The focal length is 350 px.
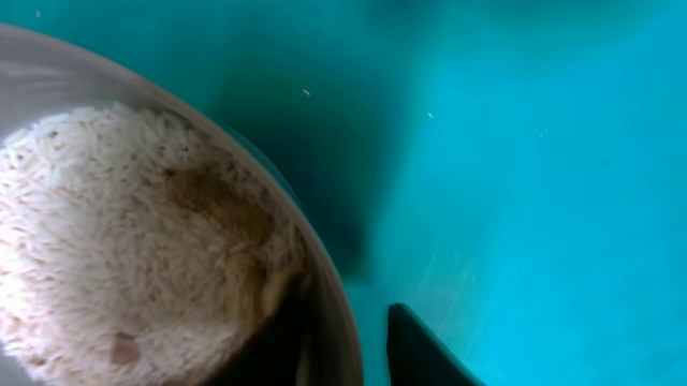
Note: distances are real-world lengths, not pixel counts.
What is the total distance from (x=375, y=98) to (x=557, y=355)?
11.1 centimetres

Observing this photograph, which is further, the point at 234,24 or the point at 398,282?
the point at 398,282

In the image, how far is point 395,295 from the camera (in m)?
0.11

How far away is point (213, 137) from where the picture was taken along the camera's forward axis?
9.8 cm

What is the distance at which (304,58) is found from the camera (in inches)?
3.65

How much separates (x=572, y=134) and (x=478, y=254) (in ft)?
0.15

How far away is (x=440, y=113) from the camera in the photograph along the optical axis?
0.10 meters

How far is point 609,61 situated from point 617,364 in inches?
4.15

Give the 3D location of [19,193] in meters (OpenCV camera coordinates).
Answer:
(-0.096, 0.000, 0.102)

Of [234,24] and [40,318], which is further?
[40,318]

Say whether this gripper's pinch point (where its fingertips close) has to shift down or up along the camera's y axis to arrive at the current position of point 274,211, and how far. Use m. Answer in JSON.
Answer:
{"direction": "up", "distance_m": 0.029}

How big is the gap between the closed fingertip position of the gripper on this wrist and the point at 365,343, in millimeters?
31

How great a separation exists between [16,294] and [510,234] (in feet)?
0.51

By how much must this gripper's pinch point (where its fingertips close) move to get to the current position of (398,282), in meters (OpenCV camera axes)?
(0.018, -0.005, 0.018)

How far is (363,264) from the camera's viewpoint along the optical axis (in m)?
0.11

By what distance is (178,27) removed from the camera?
0.09 m

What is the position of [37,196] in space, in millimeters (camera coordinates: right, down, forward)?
(-92, 1, 104)

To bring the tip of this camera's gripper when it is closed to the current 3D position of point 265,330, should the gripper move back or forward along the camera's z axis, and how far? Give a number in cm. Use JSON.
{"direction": "back", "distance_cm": 2.2}

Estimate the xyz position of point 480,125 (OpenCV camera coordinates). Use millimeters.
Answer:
(38, -19, 99)

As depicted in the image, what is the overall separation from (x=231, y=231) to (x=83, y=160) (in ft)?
0.15

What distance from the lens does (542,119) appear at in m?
0.10

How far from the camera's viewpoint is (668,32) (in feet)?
0.30

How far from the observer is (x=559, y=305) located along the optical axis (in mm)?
116

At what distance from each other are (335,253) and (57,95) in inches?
3.55
